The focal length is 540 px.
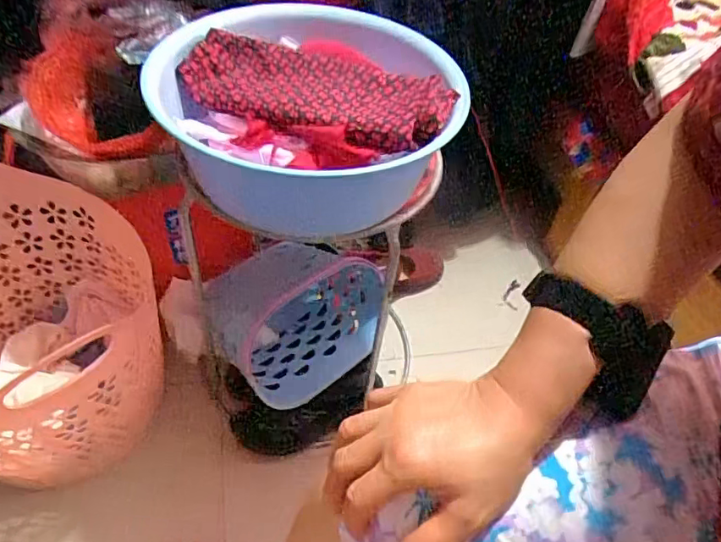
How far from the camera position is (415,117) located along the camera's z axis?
0.463 meters

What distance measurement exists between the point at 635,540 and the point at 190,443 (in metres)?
0.623

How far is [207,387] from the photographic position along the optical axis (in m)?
0.790

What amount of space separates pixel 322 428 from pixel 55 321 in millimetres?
470

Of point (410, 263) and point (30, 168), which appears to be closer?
point (30, 168)

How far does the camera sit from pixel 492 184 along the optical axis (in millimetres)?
1052

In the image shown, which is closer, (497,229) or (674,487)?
(674,487)

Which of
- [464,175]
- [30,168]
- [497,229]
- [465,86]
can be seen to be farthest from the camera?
[497,229]

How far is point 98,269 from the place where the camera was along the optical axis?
83.1 centimetres

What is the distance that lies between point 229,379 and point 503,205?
0.649 m

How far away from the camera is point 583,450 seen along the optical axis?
348mm

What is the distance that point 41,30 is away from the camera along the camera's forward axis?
0.646m

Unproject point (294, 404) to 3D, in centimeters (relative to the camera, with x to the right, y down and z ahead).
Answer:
(-9.9, 19.9, 80.9)

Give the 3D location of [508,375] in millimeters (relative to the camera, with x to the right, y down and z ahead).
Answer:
(94, 66, 343)

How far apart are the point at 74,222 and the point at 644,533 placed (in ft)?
2.568

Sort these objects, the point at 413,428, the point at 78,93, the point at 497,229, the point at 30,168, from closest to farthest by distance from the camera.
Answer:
the point at 413,428, the point at 78,93, the point at 30,168, the point at 497,229

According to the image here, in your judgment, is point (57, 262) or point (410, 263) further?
point (410, 263)

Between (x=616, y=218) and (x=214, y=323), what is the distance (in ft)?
2.152

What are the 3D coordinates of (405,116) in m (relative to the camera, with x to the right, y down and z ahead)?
(0.039, -0.133, 0.467)

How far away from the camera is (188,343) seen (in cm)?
86.2

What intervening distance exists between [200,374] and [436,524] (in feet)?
1.781

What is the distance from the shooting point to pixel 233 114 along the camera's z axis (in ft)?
1.683

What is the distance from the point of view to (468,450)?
0.318 m
